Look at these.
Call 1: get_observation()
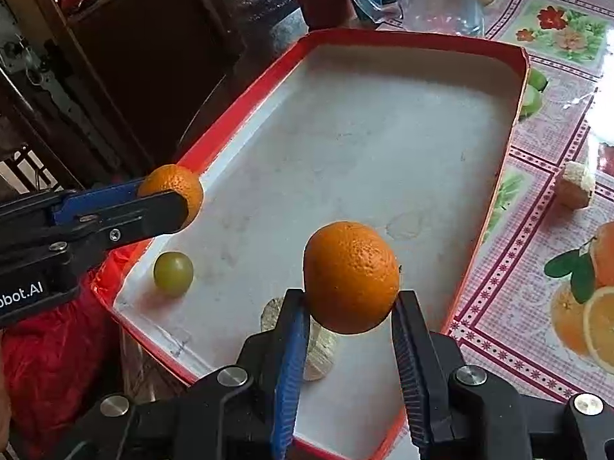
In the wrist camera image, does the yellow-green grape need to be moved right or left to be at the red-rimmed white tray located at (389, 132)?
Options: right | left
right
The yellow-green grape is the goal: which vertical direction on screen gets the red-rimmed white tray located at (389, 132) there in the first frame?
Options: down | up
down
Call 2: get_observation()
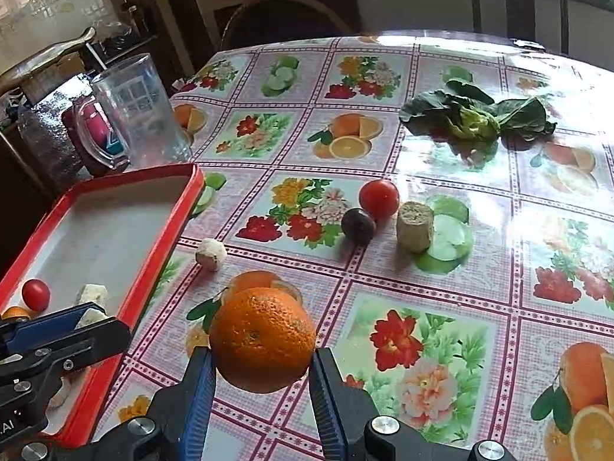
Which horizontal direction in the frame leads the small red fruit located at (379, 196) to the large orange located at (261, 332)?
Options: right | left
left
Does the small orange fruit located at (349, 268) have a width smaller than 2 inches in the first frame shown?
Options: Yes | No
Yes
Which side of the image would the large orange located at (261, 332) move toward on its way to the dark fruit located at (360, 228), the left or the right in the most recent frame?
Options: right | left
right
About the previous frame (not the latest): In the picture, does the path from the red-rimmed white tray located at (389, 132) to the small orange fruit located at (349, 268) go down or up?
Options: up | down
down
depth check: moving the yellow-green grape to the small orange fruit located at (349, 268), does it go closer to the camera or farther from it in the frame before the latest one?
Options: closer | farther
closer
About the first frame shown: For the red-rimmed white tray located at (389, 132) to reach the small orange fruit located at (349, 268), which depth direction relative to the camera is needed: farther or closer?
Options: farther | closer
closer
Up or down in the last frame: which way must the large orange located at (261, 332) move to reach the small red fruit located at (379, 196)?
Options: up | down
up
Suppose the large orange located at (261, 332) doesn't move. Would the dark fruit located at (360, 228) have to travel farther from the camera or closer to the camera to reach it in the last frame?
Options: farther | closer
closer
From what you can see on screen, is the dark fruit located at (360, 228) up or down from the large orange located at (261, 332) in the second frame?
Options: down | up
up
